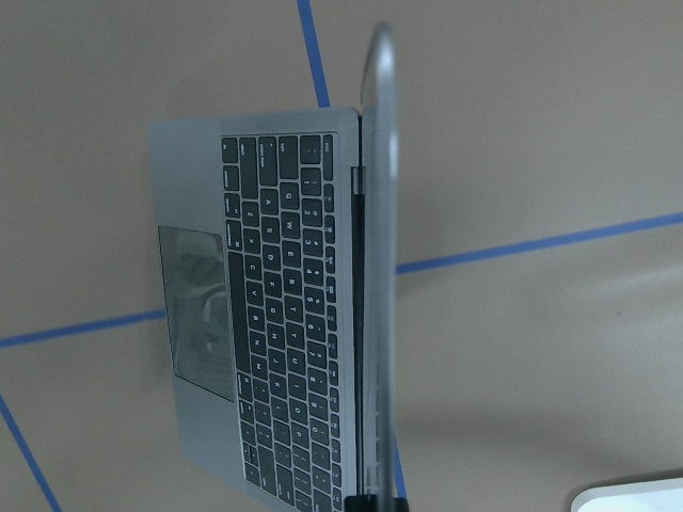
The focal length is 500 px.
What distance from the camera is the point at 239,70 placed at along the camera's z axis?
42.2 centimetres

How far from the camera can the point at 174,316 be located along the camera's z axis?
1.287ft

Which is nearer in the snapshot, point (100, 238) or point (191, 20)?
point (191, 20)

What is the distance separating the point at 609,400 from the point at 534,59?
0.367 m

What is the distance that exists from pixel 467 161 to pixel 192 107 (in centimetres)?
24.9

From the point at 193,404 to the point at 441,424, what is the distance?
277 millimetres

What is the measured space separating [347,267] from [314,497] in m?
0.168

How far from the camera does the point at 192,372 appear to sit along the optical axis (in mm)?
394

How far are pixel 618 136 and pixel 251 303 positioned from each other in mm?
354

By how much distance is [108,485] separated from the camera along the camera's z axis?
0.570 m

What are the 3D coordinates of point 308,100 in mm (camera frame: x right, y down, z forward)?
(-28, -137, 430)

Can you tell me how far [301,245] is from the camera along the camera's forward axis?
0.299 m

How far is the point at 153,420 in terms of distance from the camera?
540 millimetres

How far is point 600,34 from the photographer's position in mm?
412

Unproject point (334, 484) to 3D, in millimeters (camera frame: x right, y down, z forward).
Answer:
(-4, 147, 321)

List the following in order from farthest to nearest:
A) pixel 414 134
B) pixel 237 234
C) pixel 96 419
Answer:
pixel 96 419 → pixel 414 134 → pixel 237 234

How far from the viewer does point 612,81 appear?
1.394 ft

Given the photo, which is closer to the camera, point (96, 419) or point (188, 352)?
point (188, 352)

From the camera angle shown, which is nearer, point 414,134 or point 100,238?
point 414,134

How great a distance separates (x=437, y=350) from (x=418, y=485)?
0.173 metres

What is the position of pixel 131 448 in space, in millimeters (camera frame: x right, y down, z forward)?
(-234, 213, 553)

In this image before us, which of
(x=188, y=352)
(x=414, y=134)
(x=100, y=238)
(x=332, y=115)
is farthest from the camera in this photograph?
(x=100, y=238)

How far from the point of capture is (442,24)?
40.9cm
